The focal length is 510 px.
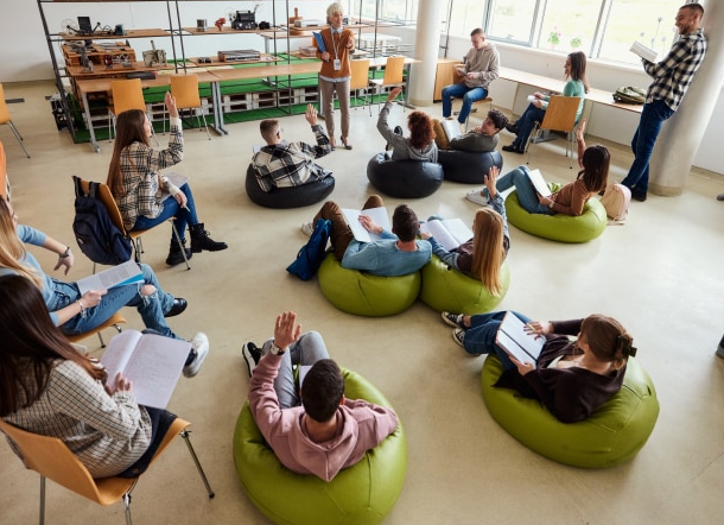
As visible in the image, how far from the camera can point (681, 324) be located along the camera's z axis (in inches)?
142

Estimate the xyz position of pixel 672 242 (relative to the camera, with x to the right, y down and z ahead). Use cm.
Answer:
(283, -18, 468)

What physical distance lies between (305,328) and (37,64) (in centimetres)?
849

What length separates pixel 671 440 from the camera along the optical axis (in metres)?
2.74

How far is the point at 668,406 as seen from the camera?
2947mm

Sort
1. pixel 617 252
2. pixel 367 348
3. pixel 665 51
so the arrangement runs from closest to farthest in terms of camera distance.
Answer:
pixel 367 348 < pixel 617 252 < pixel 665 51

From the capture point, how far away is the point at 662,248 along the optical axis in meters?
4.58

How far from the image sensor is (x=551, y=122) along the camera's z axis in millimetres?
6094

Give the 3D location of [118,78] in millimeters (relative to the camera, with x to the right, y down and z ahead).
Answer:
(-3183, -2391, 6464)

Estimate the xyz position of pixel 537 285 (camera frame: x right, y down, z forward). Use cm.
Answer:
(135, 18, 394)

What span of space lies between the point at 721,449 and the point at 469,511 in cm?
145

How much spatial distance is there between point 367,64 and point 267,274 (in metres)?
4.44

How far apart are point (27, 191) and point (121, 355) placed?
3857 millimetres

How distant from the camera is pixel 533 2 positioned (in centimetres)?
781

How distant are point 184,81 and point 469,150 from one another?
3602 millimetres

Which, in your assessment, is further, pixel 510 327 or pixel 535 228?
pixel 535 228

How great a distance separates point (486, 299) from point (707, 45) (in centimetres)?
364

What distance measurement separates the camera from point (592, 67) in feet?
22.8

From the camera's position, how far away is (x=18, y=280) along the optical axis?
1.50m

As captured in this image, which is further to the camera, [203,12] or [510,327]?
[203,12]

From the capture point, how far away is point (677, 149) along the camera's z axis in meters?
5.34

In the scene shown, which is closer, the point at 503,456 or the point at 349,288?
the point at 503,456

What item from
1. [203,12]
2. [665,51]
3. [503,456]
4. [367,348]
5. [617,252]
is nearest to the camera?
[503,456]
